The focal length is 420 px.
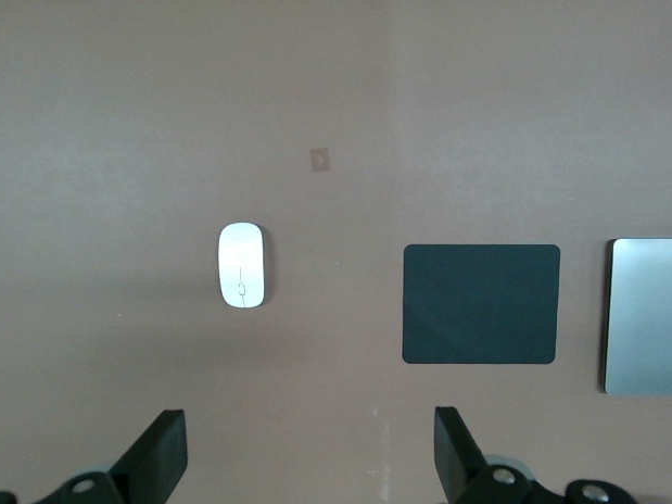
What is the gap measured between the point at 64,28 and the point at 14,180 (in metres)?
0.210

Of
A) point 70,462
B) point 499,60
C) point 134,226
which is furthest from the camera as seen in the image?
point 70,462

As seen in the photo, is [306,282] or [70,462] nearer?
[306,282]

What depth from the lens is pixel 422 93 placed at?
539mm

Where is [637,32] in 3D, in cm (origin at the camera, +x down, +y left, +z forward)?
(-27.5, -37.7, 52.3)

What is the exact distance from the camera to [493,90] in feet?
1.757

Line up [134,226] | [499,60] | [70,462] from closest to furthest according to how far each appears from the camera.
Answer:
[499,60]
[134,226]
[70,462]

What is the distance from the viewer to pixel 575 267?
0.555 metres

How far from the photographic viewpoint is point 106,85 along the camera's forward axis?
54.9 centimetres

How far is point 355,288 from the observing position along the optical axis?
1.861 feet

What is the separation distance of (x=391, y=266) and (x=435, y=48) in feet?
0.933

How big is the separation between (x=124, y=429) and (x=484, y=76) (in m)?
0.690

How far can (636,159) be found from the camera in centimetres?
53.8

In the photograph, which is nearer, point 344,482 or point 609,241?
point 609,241

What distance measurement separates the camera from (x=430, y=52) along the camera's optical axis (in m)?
0.533

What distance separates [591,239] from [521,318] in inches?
5.44

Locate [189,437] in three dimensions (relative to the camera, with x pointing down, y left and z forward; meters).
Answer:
(0.264, 0.209, 0.596)

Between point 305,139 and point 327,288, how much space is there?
198 millimetres

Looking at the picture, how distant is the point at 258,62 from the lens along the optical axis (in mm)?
541

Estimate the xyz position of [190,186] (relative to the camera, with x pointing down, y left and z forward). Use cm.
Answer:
(-8.7, 19.3, 56.0)

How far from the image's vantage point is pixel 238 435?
59.4cm

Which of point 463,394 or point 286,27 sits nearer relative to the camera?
point 286,27

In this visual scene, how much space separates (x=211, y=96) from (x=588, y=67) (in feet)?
1.588
